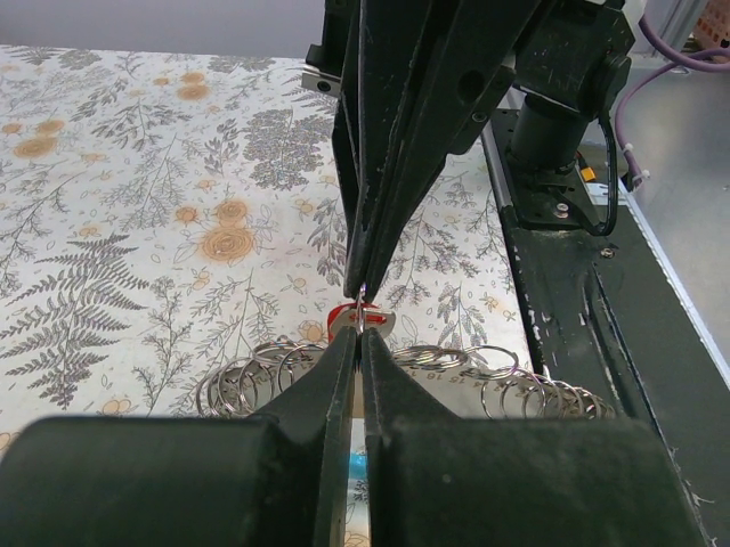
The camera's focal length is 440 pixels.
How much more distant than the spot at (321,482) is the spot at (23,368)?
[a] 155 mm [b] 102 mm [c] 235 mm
c
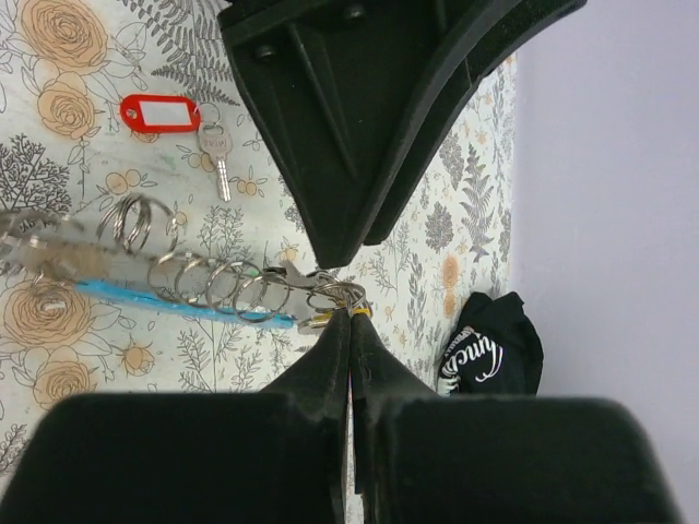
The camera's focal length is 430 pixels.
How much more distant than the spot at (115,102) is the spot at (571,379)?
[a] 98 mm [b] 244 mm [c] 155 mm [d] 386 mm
d
